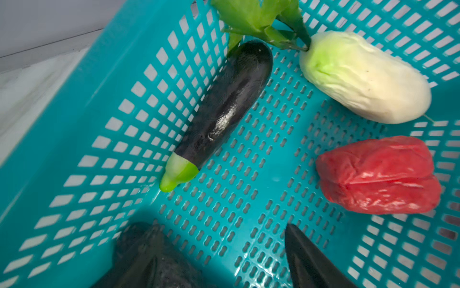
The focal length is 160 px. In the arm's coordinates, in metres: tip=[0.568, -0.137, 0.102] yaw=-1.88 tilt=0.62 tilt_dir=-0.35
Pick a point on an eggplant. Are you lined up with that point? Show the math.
Eggplant: at (224, 105)
Where the gripper would land if lowered vertically: (222, 206)
Offset right in the image ≈ 0.002 m
Offset up in the image ≈ 0.087 m
Image right, in the arm's axes = (cos(yaw), sin(yaw)) = (cos(-1.88), sin(-1.88)) = (-0.304, -0.953)
Image up, in the arm's axes = (-sin(yaw), cos(yaw)) = (0.953, -0.304)
Move = offset right * image right + offset up * image up = 0.002 * (-0.304, -0.953) + 0.087 * (0.953, -0.304) = (0.082, -0.028) m
New position = tip + move = (0.568, -0.137) + (0.082, -0.028) = (0.650, -0.165) m
Length of the move = sqrt(0.082^2 + (-0.028)^2) = 0.087 m
Lined up (within 0.02 m)? 0.087 >= 0.02, so no
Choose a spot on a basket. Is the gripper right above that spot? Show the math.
Basket: at (74, 112)
Where the gripper would land if lowered vertically: (222, 206)
Offset right in the image ≈ -0.064 m
Offset up in the image ≈ 0.058 m
Image right, in the arm's axes = (cos(yaw), sin(yaw)) = (cos(-1.88), sin(-1.88)) = (-0.304, -0.953)
Image up, in the arm's axes = (-sin(yaw), cos(yaw)) = (0.953, -0.304)
Move = offset right * image right + offset up * image up = -0.064 * (-0.304, -0.953) + 0.058 * (0.953, -0.304) = (0.075, 0.043) m
New position = tip + move = (0.568, -0.137) + (0.075, 0.043) = (0.643, -0.094) m
Length of the move = sqrt(0.075^2 + 0.043^2) = 0.086 m
Lined up (within 0.02 m)? 0.086 >= 0.02, so no
